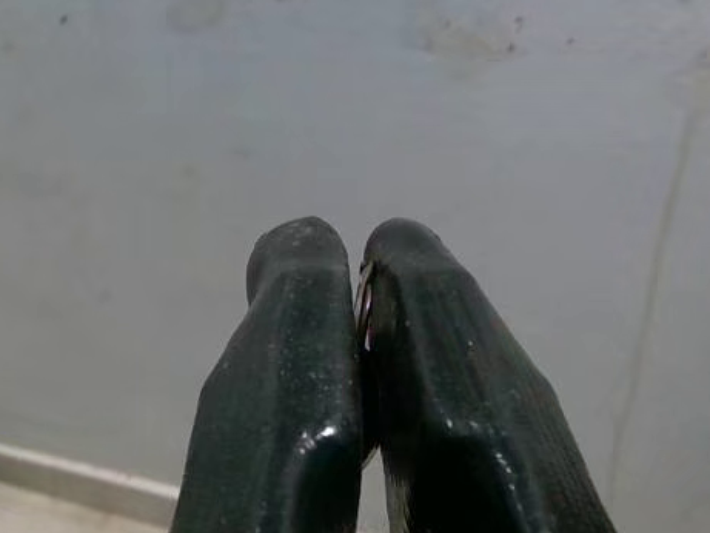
How far off is the point at <68, 301> from whoever took this picture? [centimetres] Roughly is fine. 88cm
hey which is further back, the point at <191, 472> or the point at <102, 530> the point at <102, 530>
Of the two, the point at <62, 342> and the point at <501, 5>, which is closest to the camera? the point at <501, 5>
Can you tell how far the point at <19, 287> is from the camera? [centimetres] Roughly is fine. 90cm
